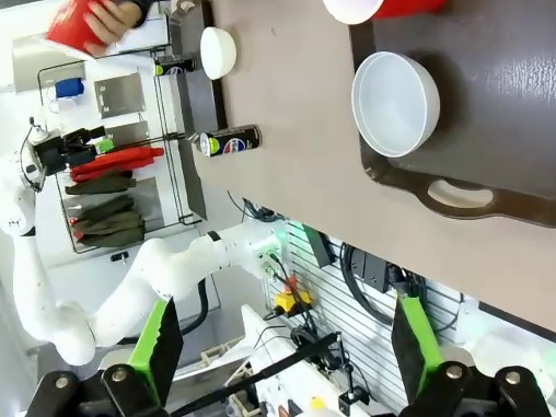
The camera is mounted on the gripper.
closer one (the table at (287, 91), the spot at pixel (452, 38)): spot at pixel (452, 38)
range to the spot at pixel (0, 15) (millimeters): 3037
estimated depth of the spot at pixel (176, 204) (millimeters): 4353
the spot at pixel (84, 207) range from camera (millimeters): 3913
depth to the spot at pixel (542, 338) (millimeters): 468
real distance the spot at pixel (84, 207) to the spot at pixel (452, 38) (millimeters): 4212
